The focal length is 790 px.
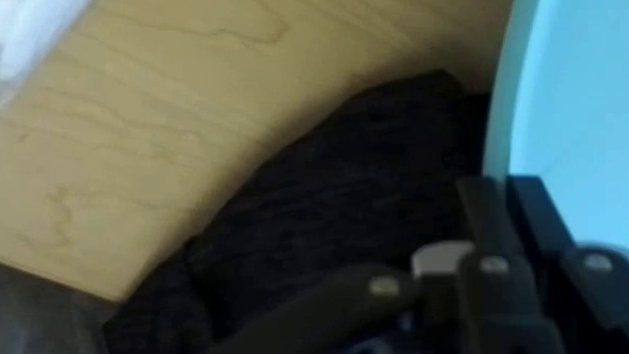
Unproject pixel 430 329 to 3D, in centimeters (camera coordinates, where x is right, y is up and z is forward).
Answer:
(1.8, -2.3, 12.2)

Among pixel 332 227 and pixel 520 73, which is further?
pixel 332 227

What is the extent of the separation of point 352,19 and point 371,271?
146 mm

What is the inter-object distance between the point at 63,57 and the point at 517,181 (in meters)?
0.139

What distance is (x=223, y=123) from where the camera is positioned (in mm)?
254

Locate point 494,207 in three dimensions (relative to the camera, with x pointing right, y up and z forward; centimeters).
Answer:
(3.5, -0.6, 15.0)

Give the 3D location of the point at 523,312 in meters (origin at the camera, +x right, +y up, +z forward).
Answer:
(0.029, -0.019, 0.109)

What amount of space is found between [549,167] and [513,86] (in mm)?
26

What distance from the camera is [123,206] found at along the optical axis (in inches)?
10.10

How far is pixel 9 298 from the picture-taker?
0.267m

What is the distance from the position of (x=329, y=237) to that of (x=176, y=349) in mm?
62

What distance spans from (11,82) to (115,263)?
70mm

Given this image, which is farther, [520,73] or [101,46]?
[101,46]

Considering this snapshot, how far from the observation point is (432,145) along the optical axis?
24.3cm

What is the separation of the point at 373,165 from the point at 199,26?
0.222 ft

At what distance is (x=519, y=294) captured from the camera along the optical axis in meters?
0.116

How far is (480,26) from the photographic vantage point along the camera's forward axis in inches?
10.47

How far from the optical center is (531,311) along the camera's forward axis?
10.9 cm

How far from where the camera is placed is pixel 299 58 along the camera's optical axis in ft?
0.827

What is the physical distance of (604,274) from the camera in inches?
4.84
